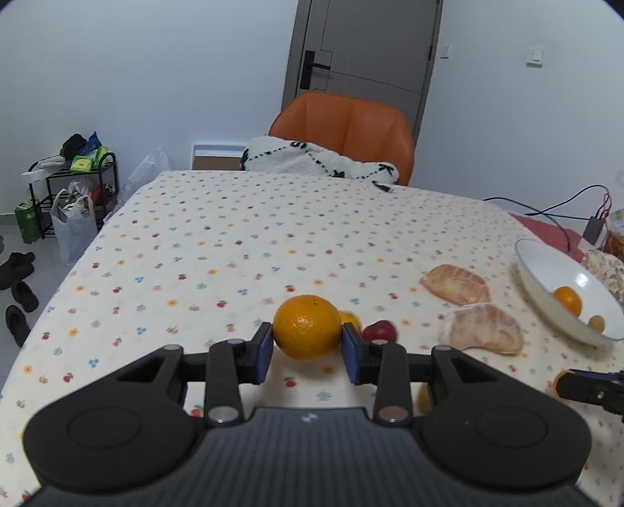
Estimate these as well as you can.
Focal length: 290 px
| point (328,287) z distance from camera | 243 millimetres. |
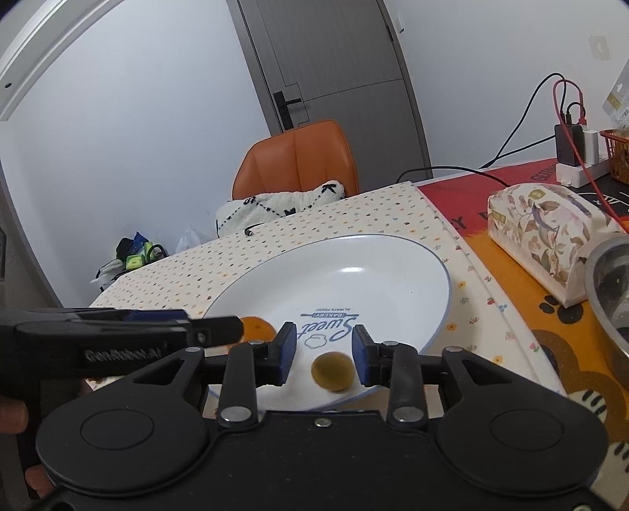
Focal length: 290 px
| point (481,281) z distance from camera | 225 millimetres. |
